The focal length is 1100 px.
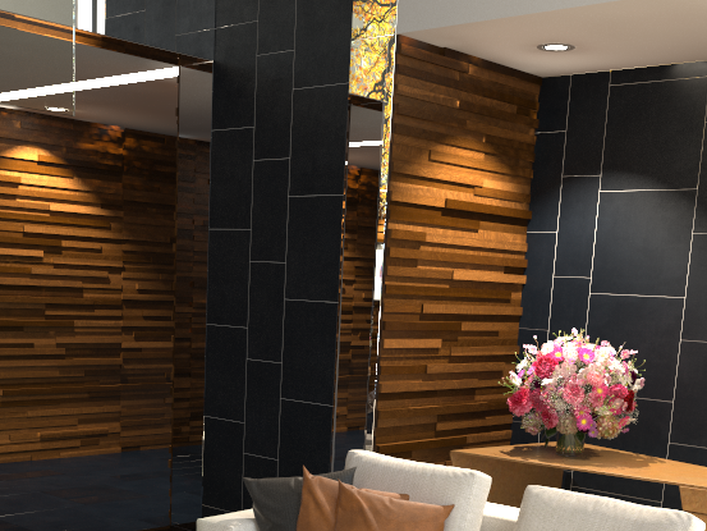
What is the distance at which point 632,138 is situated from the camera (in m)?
6.40

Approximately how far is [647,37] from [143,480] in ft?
16.1

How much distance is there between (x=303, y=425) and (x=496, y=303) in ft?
4.49

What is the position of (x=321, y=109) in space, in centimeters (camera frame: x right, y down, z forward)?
(-17, -80, 618)

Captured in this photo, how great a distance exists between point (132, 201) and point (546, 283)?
4521 millimetres

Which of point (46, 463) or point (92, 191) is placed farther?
point (92, 191)

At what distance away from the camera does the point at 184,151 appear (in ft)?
22.7

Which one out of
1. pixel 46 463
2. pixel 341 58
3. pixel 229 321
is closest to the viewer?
pixel 341 58

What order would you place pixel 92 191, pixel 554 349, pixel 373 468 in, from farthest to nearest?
pixel 92 191 > pixel 554 349 > pixel 373 468

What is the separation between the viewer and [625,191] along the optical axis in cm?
640

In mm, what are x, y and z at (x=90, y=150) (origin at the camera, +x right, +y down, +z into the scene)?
(-2204, -927, 9605)

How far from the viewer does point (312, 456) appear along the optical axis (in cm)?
611

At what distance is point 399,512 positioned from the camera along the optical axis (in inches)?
168

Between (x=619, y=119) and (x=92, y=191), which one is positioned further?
(x=92, y=191)

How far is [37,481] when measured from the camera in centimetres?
818

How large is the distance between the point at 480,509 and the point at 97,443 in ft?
19.7

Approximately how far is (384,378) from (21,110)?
183 inches

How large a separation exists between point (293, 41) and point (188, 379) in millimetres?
2050

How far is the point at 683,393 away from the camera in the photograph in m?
6.06

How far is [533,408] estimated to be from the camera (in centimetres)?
577

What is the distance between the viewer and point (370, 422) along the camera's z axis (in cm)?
584

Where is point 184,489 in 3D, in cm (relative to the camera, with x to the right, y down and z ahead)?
(-107, 139, 684)
